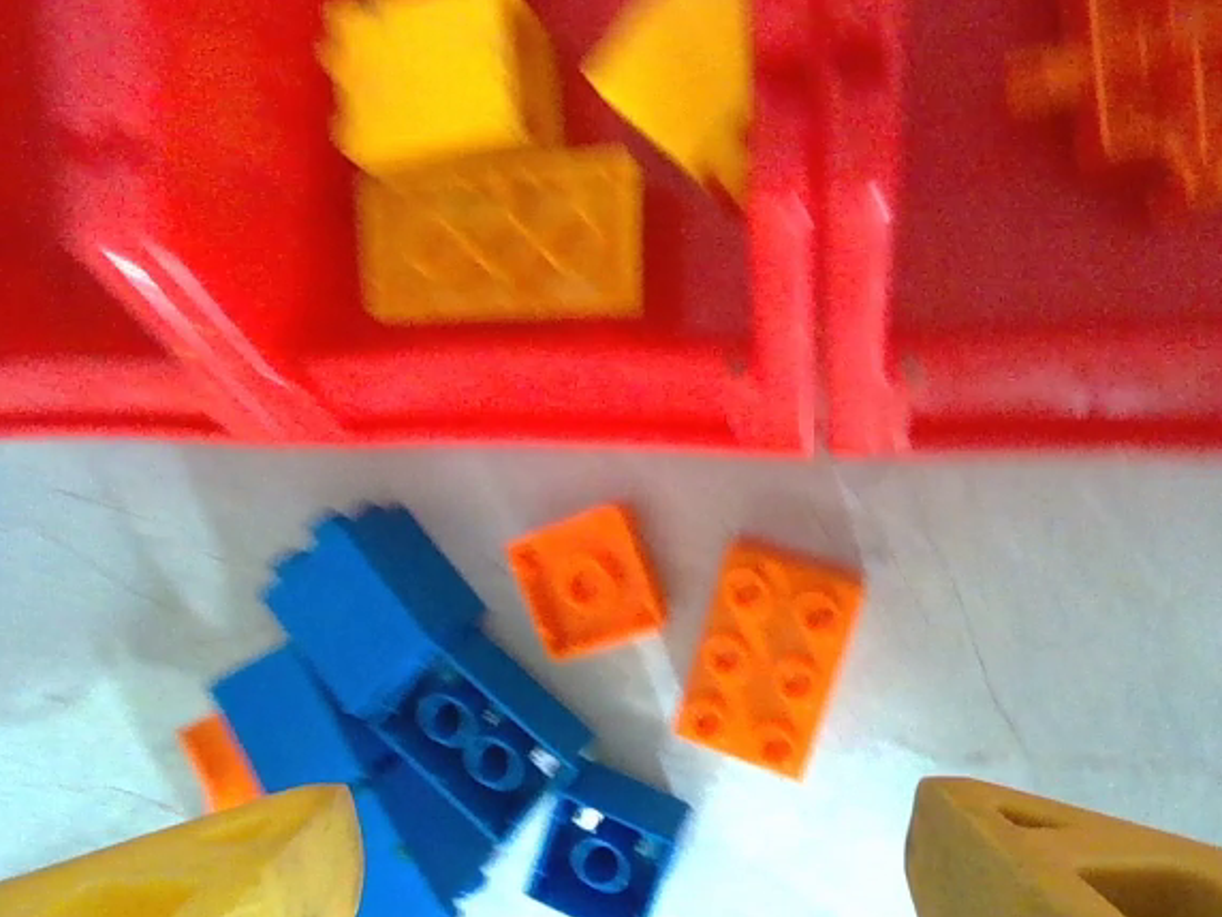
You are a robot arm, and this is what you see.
How wide is the orange lego @ (782, 616), so I know how far to open the claw? Tell me briefly.
Answer: The width of the orange lego @ (782, 616) is 1.2 inches.
From where the camera stands, is the orange brick @ (208, 742) or the orange lego @ (782, 616) closer? Answer in a sentence.
Answer: When the orange brick @ (208, 742) and the orange lego @ (782, 616) are compared by distance to the camera, the closer is the orange lego.
Could you tell me how long the orange lego @ (782, 616) is in the real world? Answer in a sentence.
Answer: The real-world length of the orange lego @ (782, 616) comes to approximately 1.9 inches.
